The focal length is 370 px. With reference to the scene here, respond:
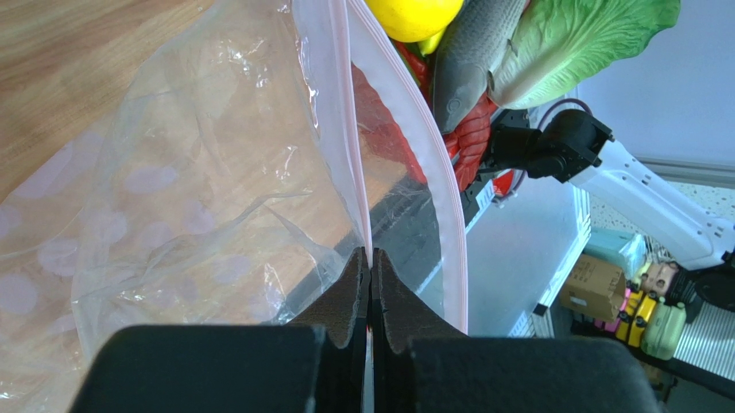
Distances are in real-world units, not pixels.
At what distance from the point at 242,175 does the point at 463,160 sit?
0.224 metres

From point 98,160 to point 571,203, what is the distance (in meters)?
0.913

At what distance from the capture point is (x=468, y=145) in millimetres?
385

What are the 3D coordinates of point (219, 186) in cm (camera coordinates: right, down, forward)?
(-12.9, -2.0, 31.4)

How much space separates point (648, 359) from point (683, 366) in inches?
9.92

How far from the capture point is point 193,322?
322mm

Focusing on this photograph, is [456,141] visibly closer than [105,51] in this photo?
No

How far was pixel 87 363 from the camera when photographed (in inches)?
10.84

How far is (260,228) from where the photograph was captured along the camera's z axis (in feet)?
1.140

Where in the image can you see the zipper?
(351, 130)

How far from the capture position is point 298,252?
1.237ft

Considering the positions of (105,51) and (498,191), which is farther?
(498,191)

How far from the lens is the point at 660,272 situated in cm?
349.8

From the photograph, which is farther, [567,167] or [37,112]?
[567,167]

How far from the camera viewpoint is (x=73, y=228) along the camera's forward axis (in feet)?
0.825

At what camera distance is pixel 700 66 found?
60.1cm

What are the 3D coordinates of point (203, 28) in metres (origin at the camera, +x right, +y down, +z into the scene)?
(-0.127, -0.137, 0.278)

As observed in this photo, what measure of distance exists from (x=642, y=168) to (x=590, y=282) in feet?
10.217
